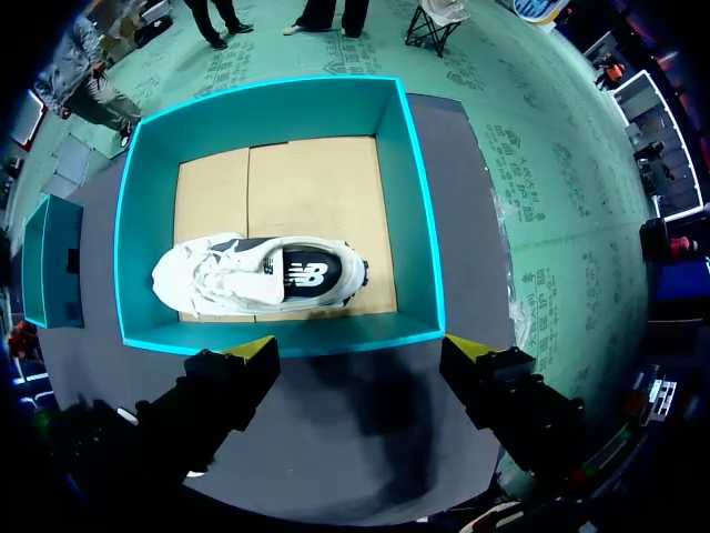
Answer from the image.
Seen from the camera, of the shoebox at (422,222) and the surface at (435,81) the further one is the surface at (435,81).
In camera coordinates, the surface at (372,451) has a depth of 31 centimeters.
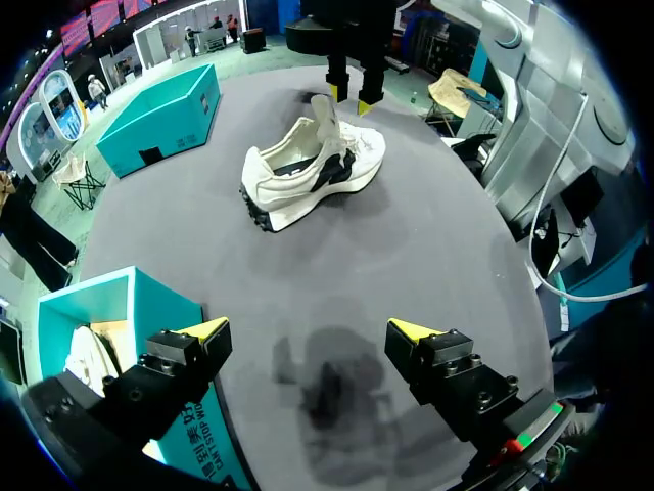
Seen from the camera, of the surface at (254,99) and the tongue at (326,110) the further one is the surface at (254,99).
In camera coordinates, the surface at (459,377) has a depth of 5 centimeters.
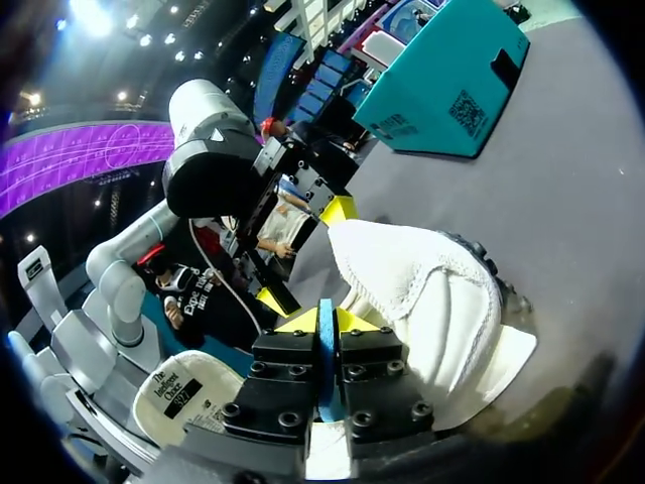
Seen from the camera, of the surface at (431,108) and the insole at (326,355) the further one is the surface at (431,108).
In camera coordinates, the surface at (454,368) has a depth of 6 centimeters.
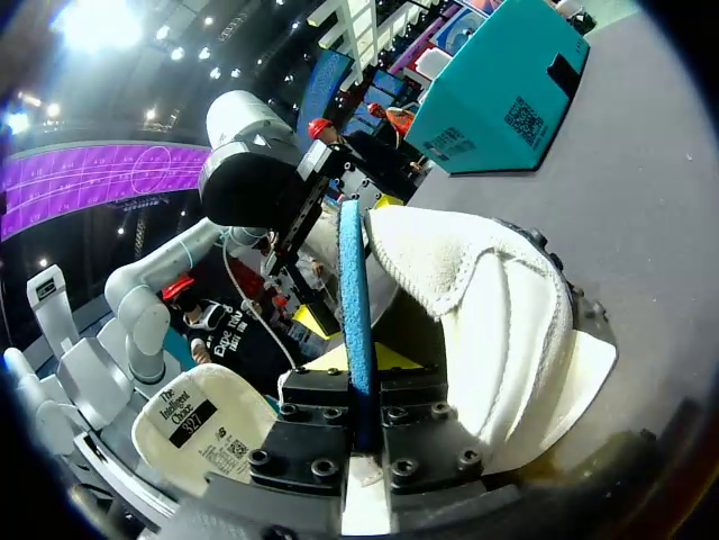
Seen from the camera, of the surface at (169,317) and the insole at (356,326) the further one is the surface at (169,317).
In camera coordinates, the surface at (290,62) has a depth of 484 centimeters.
